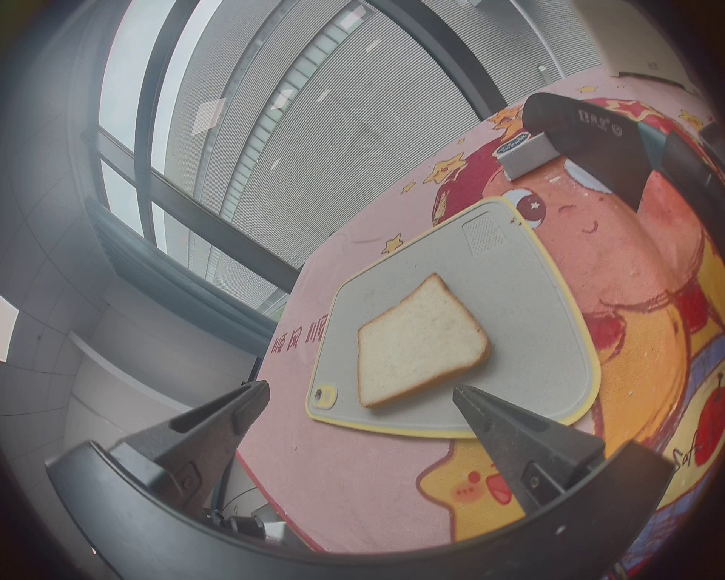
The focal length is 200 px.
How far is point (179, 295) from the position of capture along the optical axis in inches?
56.44

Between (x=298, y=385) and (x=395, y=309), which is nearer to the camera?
(x=395, y=309)

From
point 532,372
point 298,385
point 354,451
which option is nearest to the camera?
point 532,372

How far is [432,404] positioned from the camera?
11.1 centimetres

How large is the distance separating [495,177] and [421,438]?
0.865 feet

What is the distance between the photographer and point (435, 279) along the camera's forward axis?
15.3 cm

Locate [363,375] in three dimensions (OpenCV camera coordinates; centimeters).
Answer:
(0.3, 7.1, 15.5)

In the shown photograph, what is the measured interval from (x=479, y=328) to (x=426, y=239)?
0.131 m

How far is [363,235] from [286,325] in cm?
26.4

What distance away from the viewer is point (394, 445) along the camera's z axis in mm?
115

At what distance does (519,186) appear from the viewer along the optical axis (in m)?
0.146

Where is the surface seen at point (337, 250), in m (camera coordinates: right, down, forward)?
(-0.053, -0.090, 0.445)

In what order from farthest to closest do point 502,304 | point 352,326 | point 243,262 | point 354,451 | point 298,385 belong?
point 243,262, point 298,385, point 352,326, point 354,451, point 502,304

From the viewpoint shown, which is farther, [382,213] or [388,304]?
[382,213]

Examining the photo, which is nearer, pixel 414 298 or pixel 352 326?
pixel 414 298

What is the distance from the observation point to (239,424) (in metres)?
0.065

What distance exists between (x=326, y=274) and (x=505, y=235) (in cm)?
33.5

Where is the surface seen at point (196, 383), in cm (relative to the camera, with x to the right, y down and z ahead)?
(-244.3, 140.3, 224.4)

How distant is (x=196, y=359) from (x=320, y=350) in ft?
10.731

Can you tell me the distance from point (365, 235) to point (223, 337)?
9.184 feet

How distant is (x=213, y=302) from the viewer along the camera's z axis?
1.459 m

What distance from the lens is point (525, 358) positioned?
8.5 cm

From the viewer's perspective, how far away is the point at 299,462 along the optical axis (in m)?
0.165
